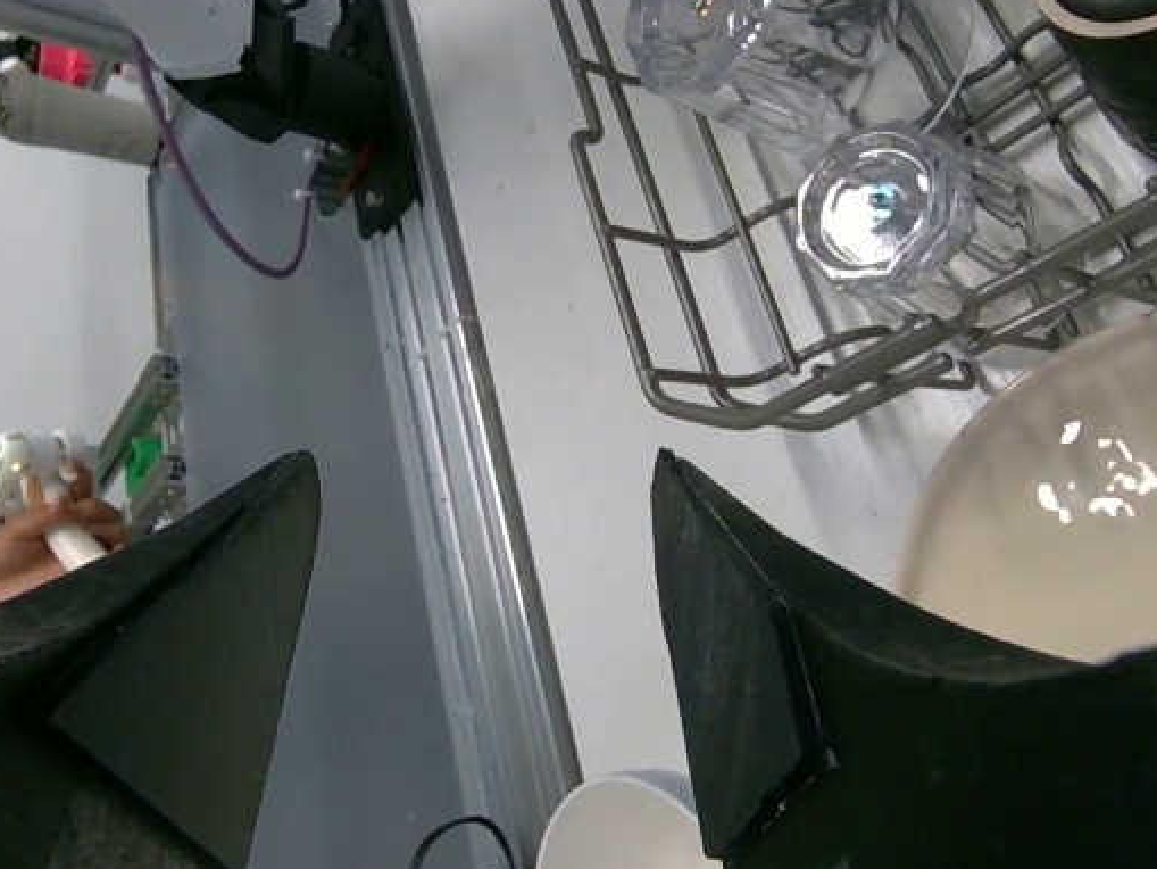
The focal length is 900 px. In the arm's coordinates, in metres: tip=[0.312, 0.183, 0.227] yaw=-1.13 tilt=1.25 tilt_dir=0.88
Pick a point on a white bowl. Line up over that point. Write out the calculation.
White bowl: at (619, 847)
Where the gripper would land: (1033, 494)
Offset right in the image ≈ -0.154 m
Offset up in the image ≈ -0.139 m
Image right, in the arm's axes = (cos(yaw), sin(yaw)) = (cos(-1.13), sin(-1.13)) = (0.427, -0.904)
Image up, in the arm's axes = (-sin(yaw), cos(yaw)) = (0.904, 0.427)
Move = offset right · image right + offset up · image up = -0.154 · (0.427, -0.904) + (-0.139) · (0.904, 0.427) = (-0.191, 0.080) m
Target = tip + move = (0.312, 0.183) + (-0.191, 0.080) = (0.121, 0.263) m
Length of the move = √((-0.191)² + 0.080²) = 0.207 m
Lined up before moving (within 0.02 m)? 0.207 ≥ 0.02, so no
